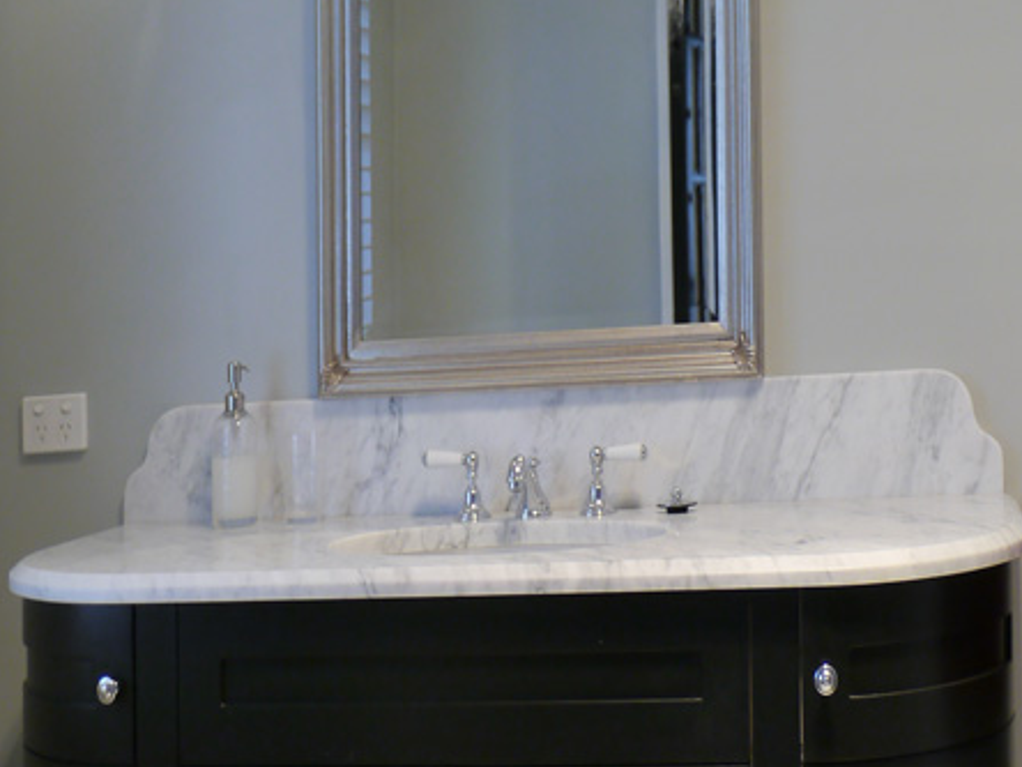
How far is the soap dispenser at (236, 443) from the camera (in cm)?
216.8
